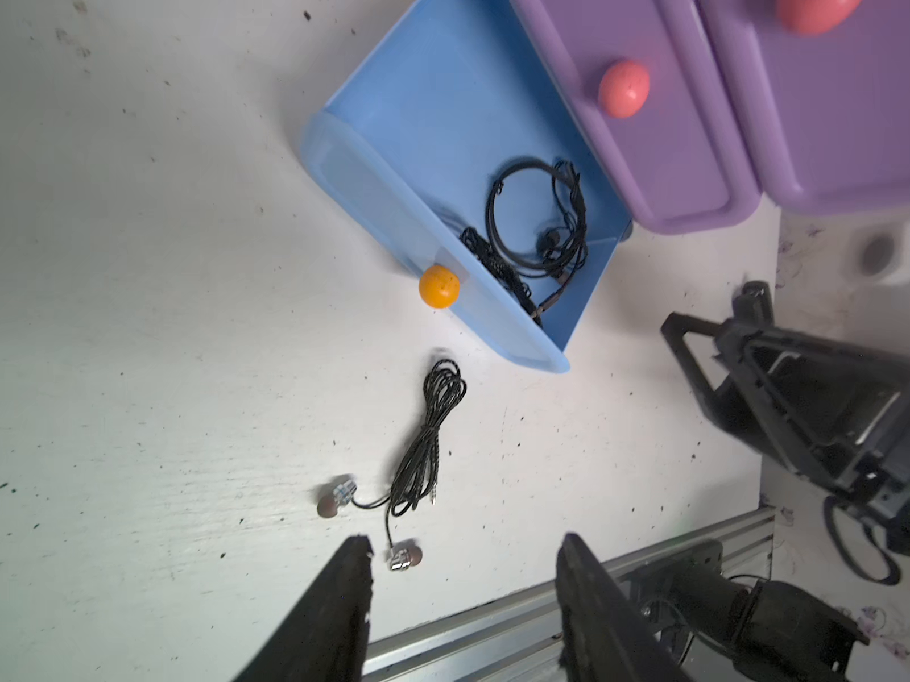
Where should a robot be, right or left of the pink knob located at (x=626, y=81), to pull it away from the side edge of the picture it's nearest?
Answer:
left
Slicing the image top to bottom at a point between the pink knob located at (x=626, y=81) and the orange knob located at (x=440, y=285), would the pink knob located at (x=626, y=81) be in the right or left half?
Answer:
right
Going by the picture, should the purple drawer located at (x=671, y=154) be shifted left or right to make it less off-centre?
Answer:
left
